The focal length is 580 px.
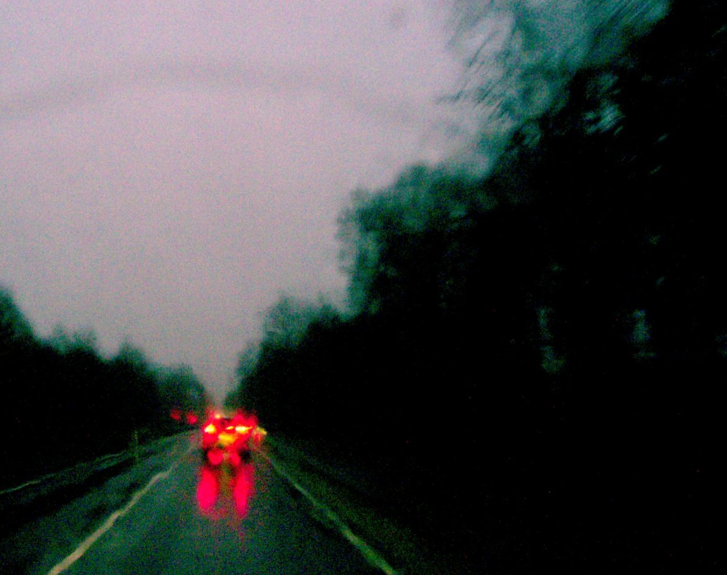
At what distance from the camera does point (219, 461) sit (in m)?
18.6

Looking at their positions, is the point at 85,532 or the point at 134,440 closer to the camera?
the point at 85,532

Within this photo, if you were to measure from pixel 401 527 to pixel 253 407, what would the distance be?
1219 centimetres

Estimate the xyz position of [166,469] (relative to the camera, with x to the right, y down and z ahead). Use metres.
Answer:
(-5.45, 4.98, 15.43)

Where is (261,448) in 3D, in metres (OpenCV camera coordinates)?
(-3.24, 5.26, 19.12)

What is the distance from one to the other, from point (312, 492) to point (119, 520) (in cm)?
420

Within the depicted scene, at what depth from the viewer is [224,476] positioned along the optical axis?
60.9 ft

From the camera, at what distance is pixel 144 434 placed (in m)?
35.3

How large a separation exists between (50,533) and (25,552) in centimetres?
118

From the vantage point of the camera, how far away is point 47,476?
14153mm

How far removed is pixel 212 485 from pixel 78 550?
1337 centimetres

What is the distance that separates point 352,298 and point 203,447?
1815cm

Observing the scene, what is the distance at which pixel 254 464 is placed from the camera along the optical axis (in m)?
18.9

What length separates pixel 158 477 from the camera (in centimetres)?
1351

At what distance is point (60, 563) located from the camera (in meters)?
5.14

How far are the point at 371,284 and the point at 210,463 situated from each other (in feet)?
28.9

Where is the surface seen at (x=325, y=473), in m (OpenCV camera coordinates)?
(-0.89, 4.96, 15.68)

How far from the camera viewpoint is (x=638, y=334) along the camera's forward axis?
49.9ft

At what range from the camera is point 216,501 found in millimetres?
18294
